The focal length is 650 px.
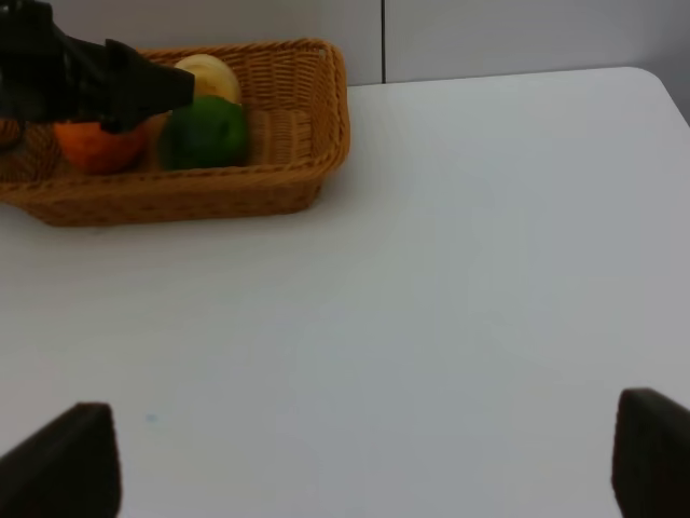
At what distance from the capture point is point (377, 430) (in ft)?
1.32

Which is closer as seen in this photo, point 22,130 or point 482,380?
point 482,380

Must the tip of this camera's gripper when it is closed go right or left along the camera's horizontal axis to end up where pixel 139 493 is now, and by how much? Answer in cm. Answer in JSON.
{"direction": "left", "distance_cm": 12.5}

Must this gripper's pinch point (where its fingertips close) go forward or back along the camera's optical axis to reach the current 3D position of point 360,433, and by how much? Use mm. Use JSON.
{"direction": "forward", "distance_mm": 283}

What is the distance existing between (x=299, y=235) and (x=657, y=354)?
0.885 feet

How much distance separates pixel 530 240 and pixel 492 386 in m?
0.14

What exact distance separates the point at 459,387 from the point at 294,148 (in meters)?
0.28

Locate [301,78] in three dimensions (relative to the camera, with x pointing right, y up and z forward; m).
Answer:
(-0.041, 0.175, 0.615)

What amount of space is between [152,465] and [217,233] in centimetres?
19.6

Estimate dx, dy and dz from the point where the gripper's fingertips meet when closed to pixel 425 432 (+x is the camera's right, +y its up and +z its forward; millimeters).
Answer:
(45, -73, 281)

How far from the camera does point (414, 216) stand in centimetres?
52.7

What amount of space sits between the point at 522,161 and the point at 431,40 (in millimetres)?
162

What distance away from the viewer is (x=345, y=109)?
535 mm

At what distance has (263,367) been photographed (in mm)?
438

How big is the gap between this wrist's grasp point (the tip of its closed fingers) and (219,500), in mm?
290

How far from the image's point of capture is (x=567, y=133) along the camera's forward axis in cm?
58.7

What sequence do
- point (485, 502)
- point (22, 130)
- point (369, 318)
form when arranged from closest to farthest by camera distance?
1. point (485, 502)
2. point (369, 318)
3. point (22, 130)

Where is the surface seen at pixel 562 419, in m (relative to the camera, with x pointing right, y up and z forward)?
(0.133, -0.095, 0.401)

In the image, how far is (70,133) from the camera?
0.54m

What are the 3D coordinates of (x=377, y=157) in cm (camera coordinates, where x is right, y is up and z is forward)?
(3.0, 9.5, 58.1)

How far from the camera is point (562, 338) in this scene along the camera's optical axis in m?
0.44

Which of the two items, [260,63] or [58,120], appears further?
[260,63]

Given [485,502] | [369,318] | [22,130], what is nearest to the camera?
[485,502]

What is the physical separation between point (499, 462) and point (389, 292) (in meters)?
0.14

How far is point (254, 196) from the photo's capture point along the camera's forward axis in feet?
1.68

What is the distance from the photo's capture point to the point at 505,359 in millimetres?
432

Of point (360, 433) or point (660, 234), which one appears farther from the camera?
point (660, 234)
